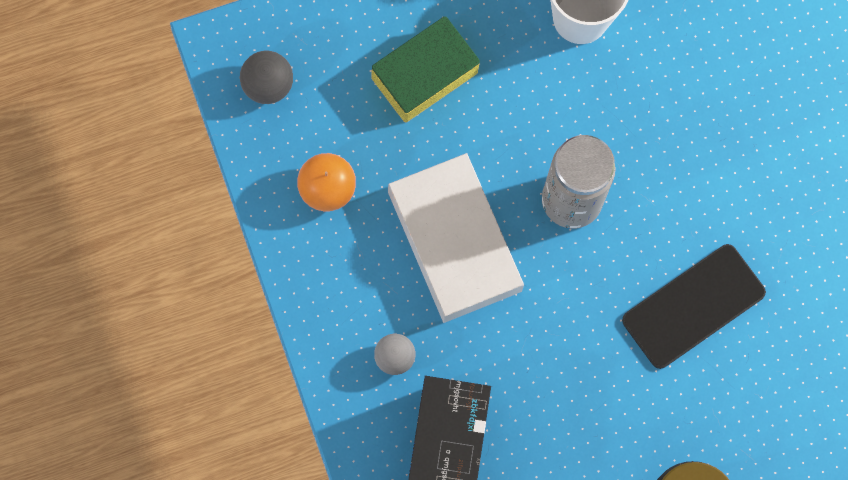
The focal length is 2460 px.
the jar at <578, 181> distance to camera ... 2.46 metres
the ball at <266, 77> distance to camera ... 2.57 metres
the phone at <693, 306> distance to camera ... 2.58 metres
the sponge at <425, 69> distance to camera ... 2.60 metres
the surface at <702, 84> distance to camera ... 2.65 metres
the surface at <748, 357> distance to camera ... 2.58 metres
which nearer the surface at <205, 181> vs the surface at <444, 9> ... the surface at <444, 9>
